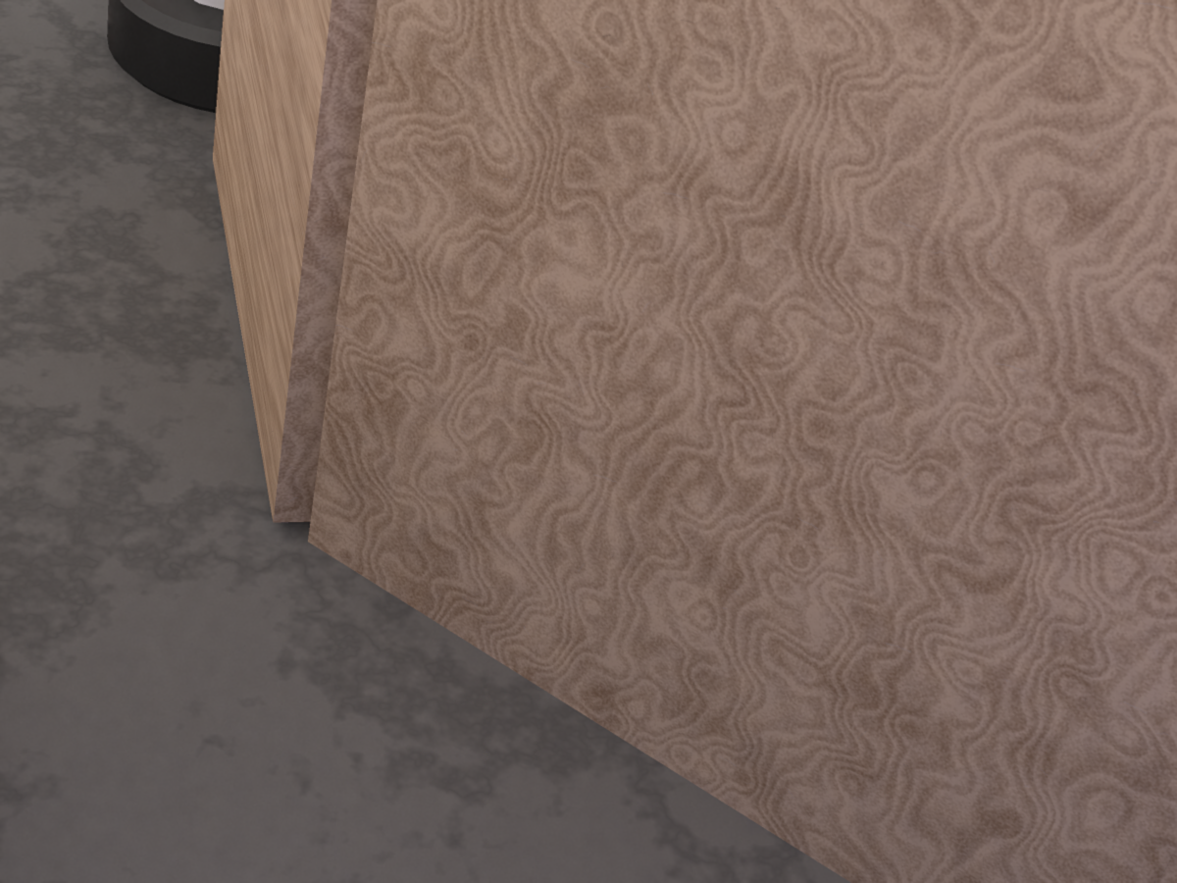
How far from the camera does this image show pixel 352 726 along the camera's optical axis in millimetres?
535

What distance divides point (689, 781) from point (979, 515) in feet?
0.445

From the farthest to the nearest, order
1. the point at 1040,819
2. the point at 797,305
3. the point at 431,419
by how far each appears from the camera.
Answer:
the point at 431,419 → the point at 1040,819 → the point at 797,305

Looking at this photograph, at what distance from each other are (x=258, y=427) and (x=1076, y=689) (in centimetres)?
27.5

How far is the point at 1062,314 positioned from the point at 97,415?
1.055ft

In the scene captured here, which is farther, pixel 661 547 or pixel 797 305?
pixel 661 547

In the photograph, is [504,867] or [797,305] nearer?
[797,305]

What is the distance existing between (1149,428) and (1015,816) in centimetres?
11.8

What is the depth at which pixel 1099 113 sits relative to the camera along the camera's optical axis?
388 millimetres

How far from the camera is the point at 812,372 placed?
455 millimetres

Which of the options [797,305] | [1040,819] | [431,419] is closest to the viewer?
[797,305]

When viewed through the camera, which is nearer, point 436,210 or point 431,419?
point 436,210

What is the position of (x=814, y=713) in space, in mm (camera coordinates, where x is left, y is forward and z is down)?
(-57, 504, 69)

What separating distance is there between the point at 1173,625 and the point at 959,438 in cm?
6.1

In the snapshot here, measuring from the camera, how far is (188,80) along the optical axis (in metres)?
0.748

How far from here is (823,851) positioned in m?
0.526

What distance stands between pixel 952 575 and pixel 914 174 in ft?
0.323

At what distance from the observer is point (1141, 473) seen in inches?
16.51

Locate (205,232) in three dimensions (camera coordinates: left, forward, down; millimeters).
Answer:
(135, 699, -74)

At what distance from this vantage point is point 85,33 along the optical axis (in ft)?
2.584

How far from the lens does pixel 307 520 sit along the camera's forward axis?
1.933 feet

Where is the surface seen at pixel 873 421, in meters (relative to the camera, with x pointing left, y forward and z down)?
(-0.065, 0.452, -0.005)

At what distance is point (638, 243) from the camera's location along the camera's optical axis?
46.6 cm
